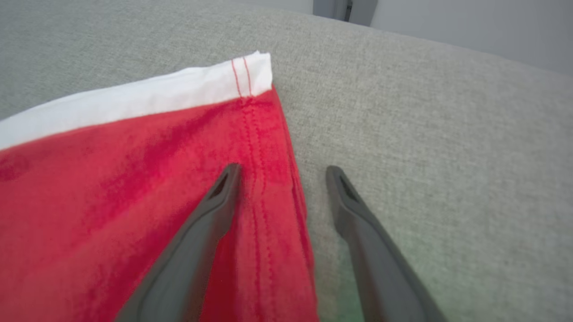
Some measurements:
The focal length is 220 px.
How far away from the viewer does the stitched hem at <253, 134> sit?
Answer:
~11.4 centimetres
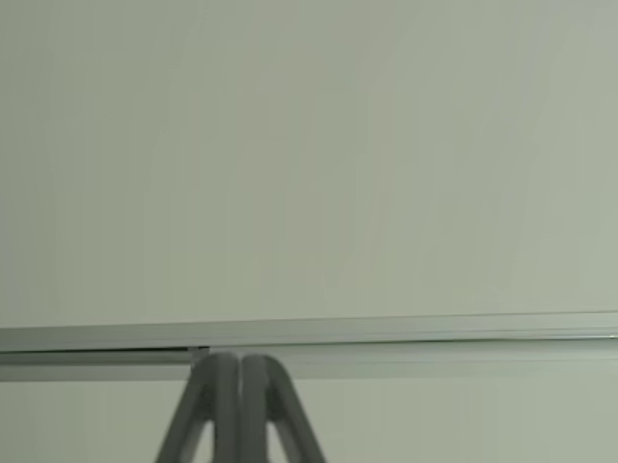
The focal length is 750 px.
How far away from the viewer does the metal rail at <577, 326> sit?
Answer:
~77.0 centimetres
